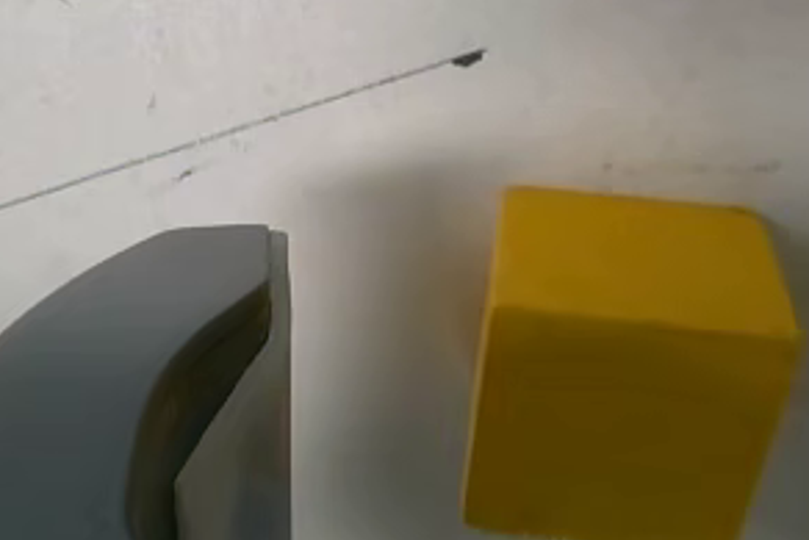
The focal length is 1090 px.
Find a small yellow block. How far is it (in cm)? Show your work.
Position in the image: (641, 333)
Edge pixels: (480, 351), (785, 393)
Apparent size = √((785 - 480)² + (393 - 351)²) = 308 px
Physical size ≈ 3.8 cm
Depth = focal length × physical size / apparent size = 1090 × 3.8 / 308 = 13.4 cm
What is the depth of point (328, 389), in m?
0.207
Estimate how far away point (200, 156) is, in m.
0.187
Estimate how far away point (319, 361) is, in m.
0.204
